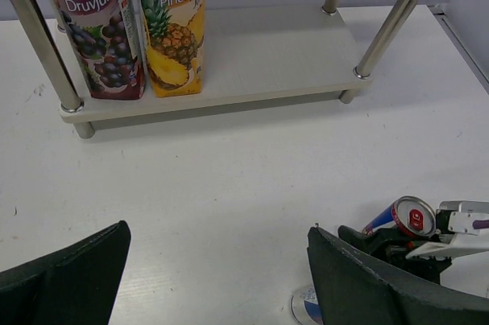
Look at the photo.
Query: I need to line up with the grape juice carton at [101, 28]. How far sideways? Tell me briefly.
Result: Probably 13.4 cm to the left.
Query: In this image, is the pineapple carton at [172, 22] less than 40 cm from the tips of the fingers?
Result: Yes
